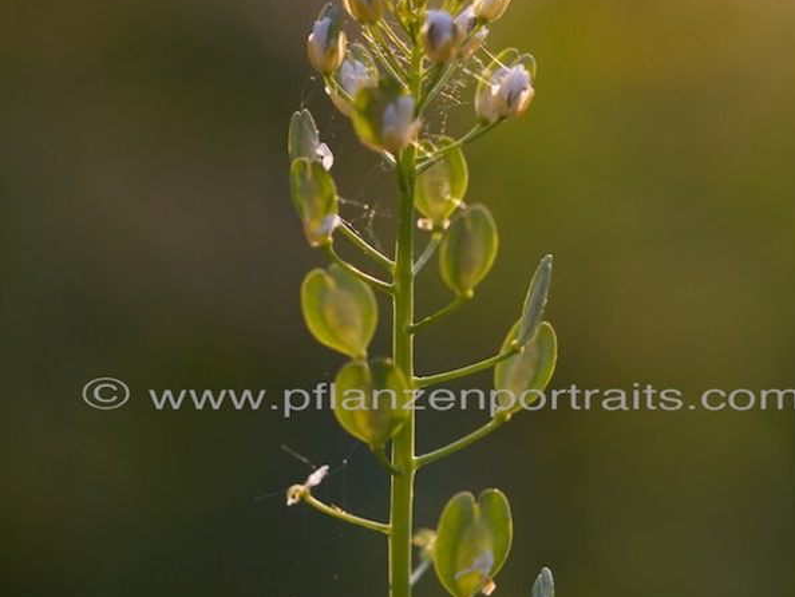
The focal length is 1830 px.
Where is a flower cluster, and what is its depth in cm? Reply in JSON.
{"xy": [416, 43], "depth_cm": 14.2}
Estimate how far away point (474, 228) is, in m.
0.137
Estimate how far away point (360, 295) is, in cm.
13.4
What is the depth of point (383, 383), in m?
0.130
